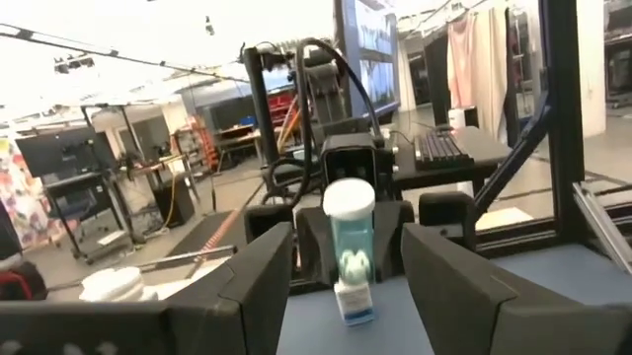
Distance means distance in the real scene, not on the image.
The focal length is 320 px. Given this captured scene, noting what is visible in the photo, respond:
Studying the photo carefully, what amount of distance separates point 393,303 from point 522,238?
0.869ft

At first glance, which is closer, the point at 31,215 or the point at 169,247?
the point at 169,247

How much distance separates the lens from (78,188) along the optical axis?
353.4 cm

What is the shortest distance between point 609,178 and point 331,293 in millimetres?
3088

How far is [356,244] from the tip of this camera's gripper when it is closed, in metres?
0.071

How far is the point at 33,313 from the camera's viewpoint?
0.115 feet

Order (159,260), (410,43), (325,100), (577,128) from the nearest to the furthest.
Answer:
1. (325,100)
2. (577,128)
3. (159,260)
4. (410,43)

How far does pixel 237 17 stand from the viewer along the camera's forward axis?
4.343 meters

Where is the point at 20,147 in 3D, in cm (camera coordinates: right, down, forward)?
(-300.1, -33.2, 317.9)

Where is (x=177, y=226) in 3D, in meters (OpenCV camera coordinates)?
(-1.807, 0.586, 4.065)

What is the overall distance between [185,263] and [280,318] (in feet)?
10.398

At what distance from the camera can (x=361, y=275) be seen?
183 mm

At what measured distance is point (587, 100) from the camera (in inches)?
141.33

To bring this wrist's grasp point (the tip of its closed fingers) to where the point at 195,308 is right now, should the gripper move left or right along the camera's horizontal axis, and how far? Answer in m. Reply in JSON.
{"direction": "left", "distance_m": 0.026}

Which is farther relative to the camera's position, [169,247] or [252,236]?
[169,247]

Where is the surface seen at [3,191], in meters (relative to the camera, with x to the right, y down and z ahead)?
(-3.807, 0.137, 3.822)

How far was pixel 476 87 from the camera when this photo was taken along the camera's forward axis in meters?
3.639

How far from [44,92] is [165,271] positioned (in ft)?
10.507

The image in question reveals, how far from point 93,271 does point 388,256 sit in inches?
154.90

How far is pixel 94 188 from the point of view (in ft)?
11.988

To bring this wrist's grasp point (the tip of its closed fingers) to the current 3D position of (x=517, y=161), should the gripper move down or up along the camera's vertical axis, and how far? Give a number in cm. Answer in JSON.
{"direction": "up", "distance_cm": 5.0}

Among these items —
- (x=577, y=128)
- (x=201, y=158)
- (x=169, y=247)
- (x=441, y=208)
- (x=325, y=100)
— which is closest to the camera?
(x=441, y=208)

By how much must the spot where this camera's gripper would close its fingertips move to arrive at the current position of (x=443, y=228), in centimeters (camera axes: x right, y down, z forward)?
(9.3, 2.0, 15.2)

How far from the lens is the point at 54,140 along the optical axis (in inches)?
132.27

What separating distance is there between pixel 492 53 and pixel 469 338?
13.565 feet

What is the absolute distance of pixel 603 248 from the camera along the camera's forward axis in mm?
491

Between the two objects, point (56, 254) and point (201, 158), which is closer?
point (56, 254)
